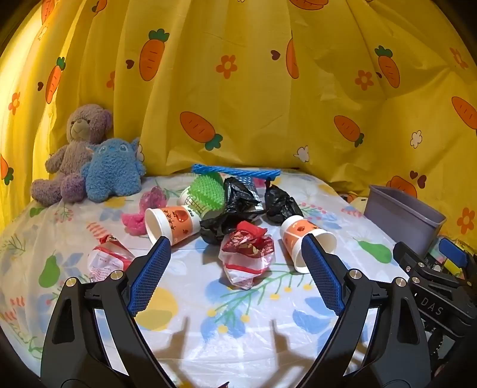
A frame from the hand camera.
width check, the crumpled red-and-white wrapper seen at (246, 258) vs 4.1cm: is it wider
Yes

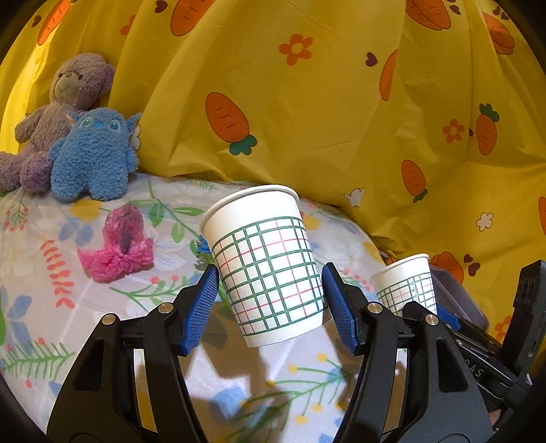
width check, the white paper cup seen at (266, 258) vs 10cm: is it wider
No

